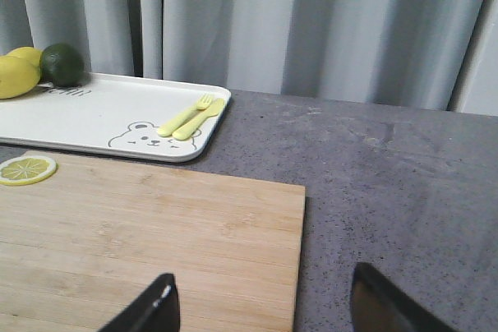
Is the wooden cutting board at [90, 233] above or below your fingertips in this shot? The wooden cutting board at [90, 233] appears above the fingertips in the shot.
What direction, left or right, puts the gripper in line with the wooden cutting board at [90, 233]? The wooden cutting board? left.
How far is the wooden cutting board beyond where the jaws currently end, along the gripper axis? 22.1 cm forward.
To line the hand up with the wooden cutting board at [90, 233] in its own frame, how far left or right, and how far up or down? Go 15.3 cm left and 9.2 cm down.
